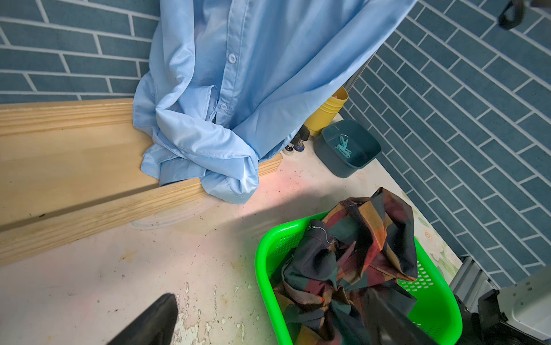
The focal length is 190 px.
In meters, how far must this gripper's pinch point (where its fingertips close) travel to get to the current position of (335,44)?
0.25

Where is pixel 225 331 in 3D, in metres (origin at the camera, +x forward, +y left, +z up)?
(0.300, 0.068, -0.212)

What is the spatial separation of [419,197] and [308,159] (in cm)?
46.5

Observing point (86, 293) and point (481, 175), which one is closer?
point (86, 293)

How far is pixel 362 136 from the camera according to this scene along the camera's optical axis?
2.393 ft

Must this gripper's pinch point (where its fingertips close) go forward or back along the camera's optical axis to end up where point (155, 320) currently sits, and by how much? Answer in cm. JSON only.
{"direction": "back", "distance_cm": 2.0}

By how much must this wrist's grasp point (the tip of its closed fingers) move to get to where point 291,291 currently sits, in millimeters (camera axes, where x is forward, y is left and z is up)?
(195, -33, -99)

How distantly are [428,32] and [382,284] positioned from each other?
0.73m

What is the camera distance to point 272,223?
0.43 meters

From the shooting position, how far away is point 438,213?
2.229 feet

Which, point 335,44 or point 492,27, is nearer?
point 335,44

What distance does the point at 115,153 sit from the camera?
1.243 ft

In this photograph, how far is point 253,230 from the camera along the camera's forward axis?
40.6 cm

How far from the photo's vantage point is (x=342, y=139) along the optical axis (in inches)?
28.04

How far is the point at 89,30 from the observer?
1.105 feet

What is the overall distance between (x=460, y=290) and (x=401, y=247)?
1.251ft

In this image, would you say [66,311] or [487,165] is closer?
[66,311]

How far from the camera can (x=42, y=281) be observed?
0.853 ft

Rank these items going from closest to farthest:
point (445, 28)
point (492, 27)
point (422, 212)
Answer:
point (492, 27), point (445, 28), point (422, 212)

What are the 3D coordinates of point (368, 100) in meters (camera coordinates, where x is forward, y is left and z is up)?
(0.788, -0.407, 0.323)

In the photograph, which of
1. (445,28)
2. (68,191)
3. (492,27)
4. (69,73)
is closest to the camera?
(68,191)

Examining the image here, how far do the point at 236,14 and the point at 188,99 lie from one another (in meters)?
0.15

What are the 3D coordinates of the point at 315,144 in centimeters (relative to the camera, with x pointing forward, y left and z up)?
(62.3, -14.8, 12.1)

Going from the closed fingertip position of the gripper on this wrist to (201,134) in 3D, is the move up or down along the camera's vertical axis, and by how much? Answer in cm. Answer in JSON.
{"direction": "up", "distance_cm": 12.9}

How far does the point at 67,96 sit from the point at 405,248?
0.71 m

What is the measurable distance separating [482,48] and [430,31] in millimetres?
147

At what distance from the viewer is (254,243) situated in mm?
390
